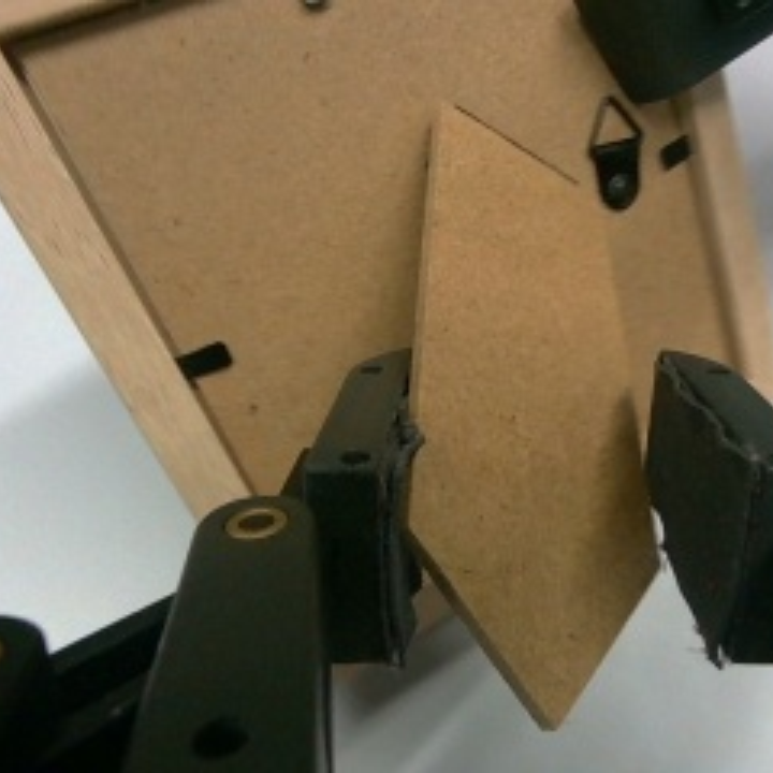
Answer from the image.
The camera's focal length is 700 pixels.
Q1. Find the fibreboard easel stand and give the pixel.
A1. (523,436)

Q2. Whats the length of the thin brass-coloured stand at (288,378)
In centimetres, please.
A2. I don't see any thin brass-coloured stand in this image.

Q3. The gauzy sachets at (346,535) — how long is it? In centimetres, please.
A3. I don't see any gauzy sachets in this image.

